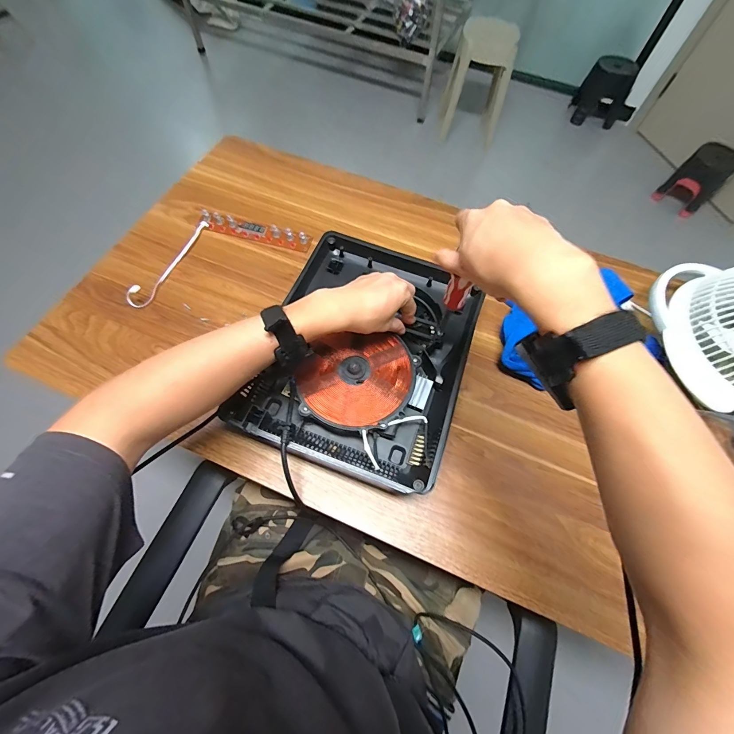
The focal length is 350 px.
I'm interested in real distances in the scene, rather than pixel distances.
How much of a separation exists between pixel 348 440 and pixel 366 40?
2350 mm

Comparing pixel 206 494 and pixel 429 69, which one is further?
pixel 429 69

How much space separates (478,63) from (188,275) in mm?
1796

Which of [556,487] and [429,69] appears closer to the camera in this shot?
[556,487]

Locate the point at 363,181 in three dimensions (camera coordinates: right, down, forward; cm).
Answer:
(-0.7, -37.5, 70.8)

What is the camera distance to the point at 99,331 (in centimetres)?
54.0

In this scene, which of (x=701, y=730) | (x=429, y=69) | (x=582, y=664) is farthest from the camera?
(x=429, y=69)

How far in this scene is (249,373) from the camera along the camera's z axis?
0.358m

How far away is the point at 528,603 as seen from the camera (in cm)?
40.7

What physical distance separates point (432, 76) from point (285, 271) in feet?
6.318

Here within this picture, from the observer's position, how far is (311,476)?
46.0 cm

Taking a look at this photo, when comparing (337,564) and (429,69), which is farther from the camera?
(429,69)

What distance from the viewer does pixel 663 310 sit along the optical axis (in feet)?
1.735

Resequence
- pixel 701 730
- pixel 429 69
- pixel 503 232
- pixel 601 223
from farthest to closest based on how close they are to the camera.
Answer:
pixel 601 223
pixel 429 69
pixel 503 232
pixel 701 730

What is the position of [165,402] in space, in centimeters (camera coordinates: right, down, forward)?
(-18.1, 3.2, 31.6)

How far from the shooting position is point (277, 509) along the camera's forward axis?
0.589 meters

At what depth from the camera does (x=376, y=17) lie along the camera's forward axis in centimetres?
185.1

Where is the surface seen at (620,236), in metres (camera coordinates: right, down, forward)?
(1.571, -0.805, 2.172)

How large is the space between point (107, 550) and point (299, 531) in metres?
0.338

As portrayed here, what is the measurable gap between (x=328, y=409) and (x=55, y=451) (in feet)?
0.851

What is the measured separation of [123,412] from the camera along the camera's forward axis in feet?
0.992

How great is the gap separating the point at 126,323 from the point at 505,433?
593mm

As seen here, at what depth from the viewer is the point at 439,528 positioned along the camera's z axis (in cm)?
43.5
